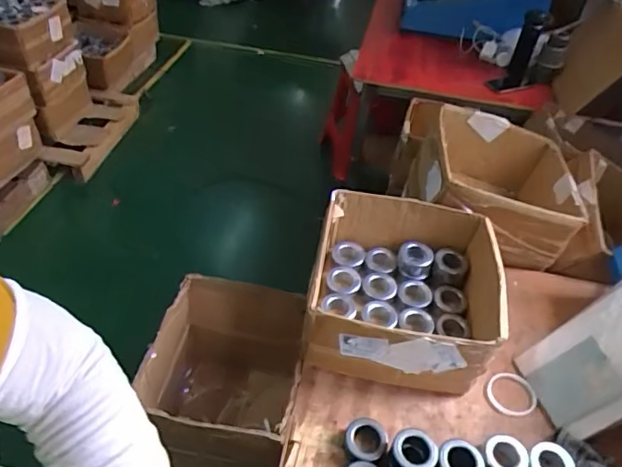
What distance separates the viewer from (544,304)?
43.65 inches

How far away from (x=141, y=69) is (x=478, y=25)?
5.474 feet

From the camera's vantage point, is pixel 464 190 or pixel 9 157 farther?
pixel 9 157

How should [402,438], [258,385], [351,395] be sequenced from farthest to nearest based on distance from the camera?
[258,385]
[351,395]
[402,438]

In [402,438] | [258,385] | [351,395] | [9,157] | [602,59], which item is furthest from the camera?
[9,157]

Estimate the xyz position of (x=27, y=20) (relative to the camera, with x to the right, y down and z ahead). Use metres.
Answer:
(-1.008, -0.756, 1.829)

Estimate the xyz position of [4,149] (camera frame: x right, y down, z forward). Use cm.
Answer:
(-111.8, -30.4, 187.7)

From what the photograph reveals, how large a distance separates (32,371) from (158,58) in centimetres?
262.2

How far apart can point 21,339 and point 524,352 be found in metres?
0.901

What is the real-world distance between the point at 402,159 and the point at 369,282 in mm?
727

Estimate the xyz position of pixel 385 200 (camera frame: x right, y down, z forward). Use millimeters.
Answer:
(149, -66, 1031)

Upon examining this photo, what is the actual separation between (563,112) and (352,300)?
105.3cm

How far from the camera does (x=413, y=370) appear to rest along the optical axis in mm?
862

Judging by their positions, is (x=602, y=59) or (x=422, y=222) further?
(x=602, y=59)

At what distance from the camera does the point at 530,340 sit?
1033 mm

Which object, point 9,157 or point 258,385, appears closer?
point 258,385

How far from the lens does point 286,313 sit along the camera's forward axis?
3.574 ft

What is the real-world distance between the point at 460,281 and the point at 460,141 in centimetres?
42.6

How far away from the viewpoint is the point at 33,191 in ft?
6.670

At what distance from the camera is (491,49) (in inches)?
70.22

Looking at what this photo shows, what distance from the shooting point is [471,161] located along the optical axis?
1.323 metres

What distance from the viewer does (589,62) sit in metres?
1.612

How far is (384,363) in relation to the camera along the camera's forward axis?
0.868 meters
